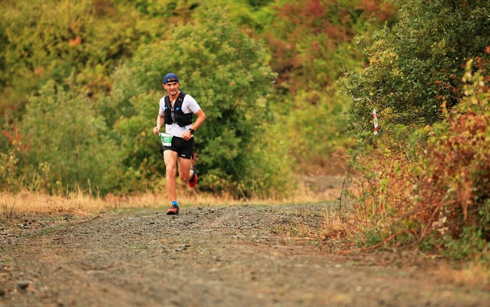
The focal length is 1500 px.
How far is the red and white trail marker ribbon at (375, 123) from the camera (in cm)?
1854.7
